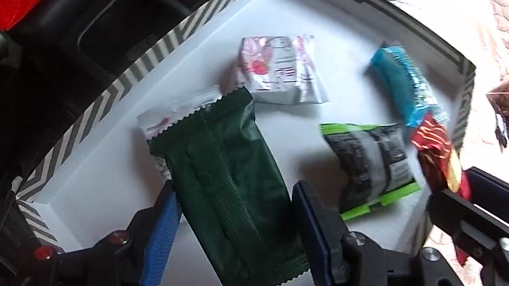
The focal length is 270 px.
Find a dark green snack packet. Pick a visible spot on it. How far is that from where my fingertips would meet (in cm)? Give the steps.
Where the fingertips would meet: at (235, 186), depth ~ 13.1 cm
Dark green snack packet: at (227, 188), depth ~ 10.9 cm
Ahead = object depth - fingertip depth = 10.9 - 13.1 = -2.2 cm
Right of the fingertips ~ -0.3 cm
Down from the fingertips ~ -0.5 cm
Total distance = sqrt(ahead**2 + right**2 + down**2) = sqrt((-2.2)**2 + (-0.3)**2 + (-0.5)**2) = 2.3 cm
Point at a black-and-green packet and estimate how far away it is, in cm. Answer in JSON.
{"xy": [371, 161], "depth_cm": 14.4}
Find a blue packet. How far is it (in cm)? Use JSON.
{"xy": [406, 87], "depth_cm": 17.5}
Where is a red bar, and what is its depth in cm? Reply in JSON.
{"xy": [437, 153], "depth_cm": 9.7}
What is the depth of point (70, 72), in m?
0.197
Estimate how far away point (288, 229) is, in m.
0.106
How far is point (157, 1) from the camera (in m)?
0.224
